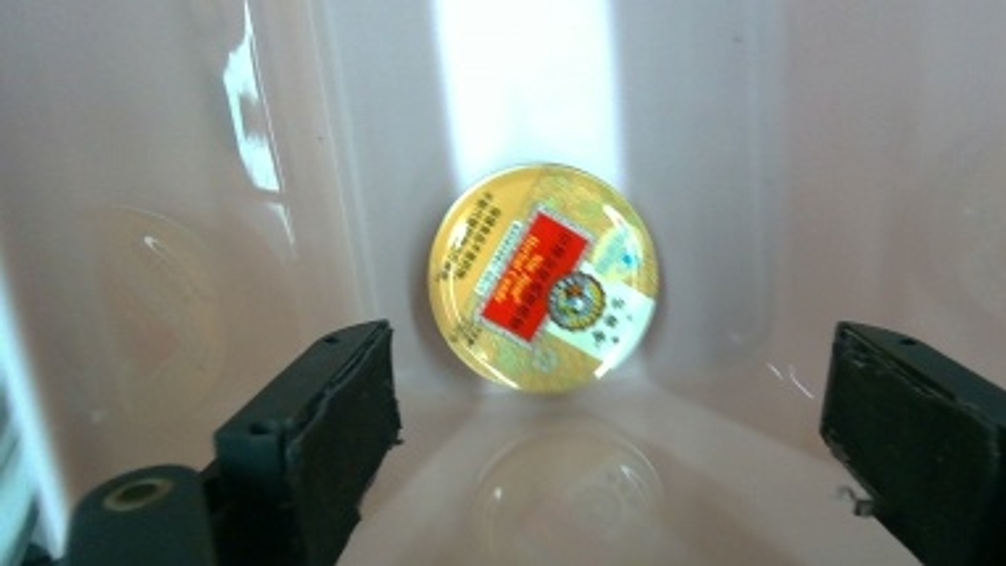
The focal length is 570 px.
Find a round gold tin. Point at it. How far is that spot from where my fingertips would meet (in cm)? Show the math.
Where the fingertips would meet: pixel (602, 348), depth ≈ 11.2 cm
Round gold tin: pixel (546, 277), depth ≈ 17.3 cm
Ahead = object depth - fingertip depth = 17.3 - 11.2 = 6.1 cm
Right of the fingertips ≈ -1.2 cm
Down from the fingertips ≈ -1.8 cm
Total distance = sqrt(ahead^2 + right^2 + down^2) = sqrt(6.1^2 + (-1.2)^2 + (-1.8)^2) = 6.5 cm
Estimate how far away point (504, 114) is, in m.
0.186
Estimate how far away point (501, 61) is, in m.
0.183
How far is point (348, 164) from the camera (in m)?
0.186
